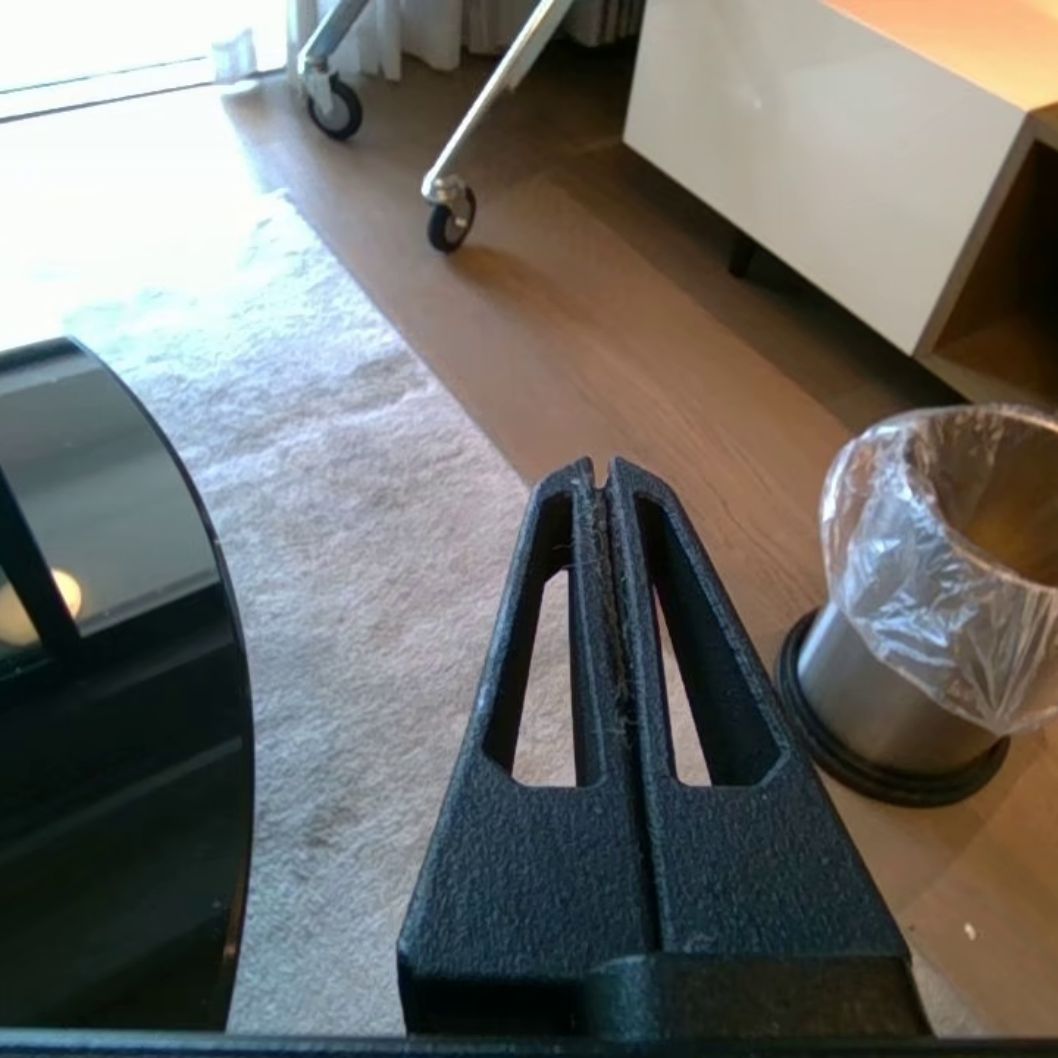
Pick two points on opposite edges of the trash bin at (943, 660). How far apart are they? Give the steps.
True span ≈ 36.0 cm
Edges: (879, 798), (1057, 421)
Span in pixels = √((1057 − 879)² + (798 − 421)²) = 417 px
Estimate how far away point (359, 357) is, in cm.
124.4
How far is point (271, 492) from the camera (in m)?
1.079
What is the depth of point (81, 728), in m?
0.386
